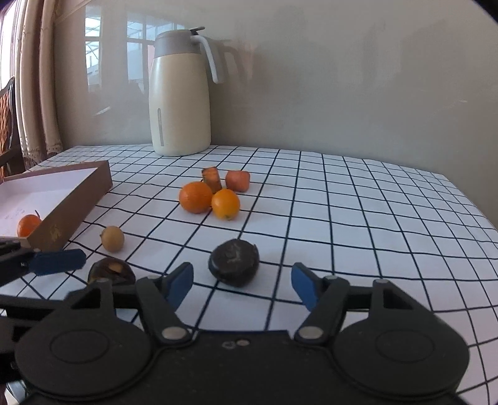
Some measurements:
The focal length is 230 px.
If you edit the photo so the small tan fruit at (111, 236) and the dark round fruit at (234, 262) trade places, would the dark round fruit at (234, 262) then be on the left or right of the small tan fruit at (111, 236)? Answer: Left
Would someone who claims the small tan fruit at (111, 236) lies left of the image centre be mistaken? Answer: No
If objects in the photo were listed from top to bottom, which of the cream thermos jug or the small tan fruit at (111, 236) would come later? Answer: The small tan fruit
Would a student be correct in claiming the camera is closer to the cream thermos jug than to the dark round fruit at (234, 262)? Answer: No
